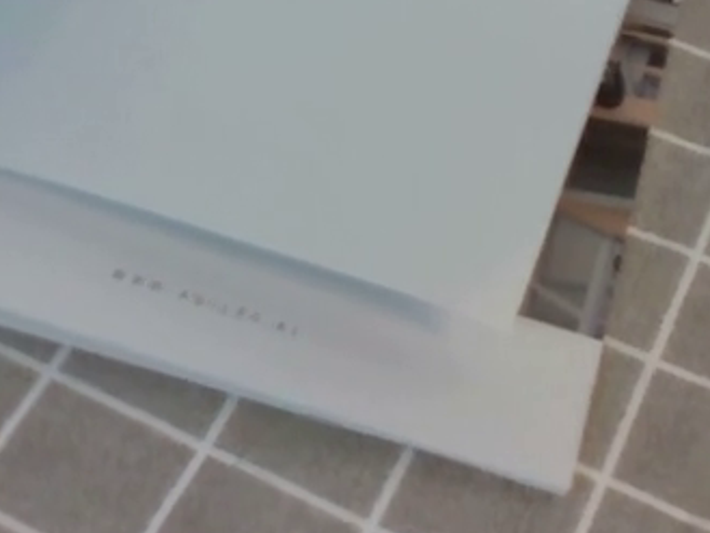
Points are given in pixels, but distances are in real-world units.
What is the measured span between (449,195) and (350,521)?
8.9 centimetres

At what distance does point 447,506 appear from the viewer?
0.336 meters

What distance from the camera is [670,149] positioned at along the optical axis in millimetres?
403

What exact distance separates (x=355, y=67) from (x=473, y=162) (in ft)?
0.153

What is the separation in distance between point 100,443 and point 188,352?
32 millimetres

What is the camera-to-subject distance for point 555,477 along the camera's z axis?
13.22 inches

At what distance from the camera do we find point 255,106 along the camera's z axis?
0.365 metres

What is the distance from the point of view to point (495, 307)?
0.334 m

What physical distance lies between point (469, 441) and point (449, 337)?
30mm

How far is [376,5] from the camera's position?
38.4cm

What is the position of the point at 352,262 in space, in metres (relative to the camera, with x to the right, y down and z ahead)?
(-0.001, -0.001, 0.339)

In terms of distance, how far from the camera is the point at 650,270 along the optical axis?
1.240 feet

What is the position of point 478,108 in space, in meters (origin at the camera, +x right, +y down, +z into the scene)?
(0.034, -0.044, 0.364)

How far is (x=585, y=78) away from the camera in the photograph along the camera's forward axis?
14.56 inches

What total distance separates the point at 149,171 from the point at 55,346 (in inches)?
2.11

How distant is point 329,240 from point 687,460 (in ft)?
0.360

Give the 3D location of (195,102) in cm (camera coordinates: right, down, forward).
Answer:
(-4.5, -4.6, 36.6)

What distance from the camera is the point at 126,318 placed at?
1.139 ft
